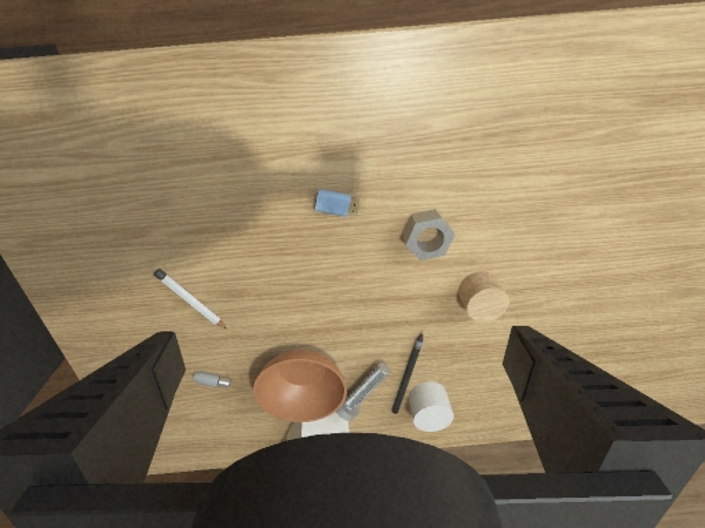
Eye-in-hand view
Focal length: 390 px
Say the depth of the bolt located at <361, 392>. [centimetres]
45
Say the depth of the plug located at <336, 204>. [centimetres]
34
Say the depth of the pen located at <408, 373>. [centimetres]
45
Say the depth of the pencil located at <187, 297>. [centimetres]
38
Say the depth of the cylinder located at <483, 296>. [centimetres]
37
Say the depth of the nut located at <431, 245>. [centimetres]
36
